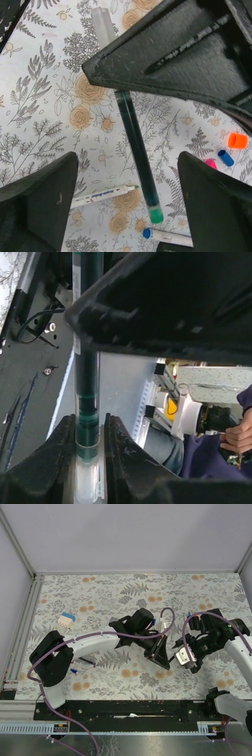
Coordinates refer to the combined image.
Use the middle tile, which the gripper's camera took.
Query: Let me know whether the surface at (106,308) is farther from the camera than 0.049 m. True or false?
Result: true
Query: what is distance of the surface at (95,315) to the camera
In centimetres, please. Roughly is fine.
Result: I'd estimate 8 cm.
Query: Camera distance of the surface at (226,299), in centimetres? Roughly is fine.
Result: Roughly 7 cm from the viewpoint.
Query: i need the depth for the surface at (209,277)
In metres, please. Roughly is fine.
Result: That's 0.07 m.
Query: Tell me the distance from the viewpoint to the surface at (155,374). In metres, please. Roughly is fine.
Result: Close to 0.78 m.
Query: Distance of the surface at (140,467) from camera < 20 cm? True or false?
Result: true
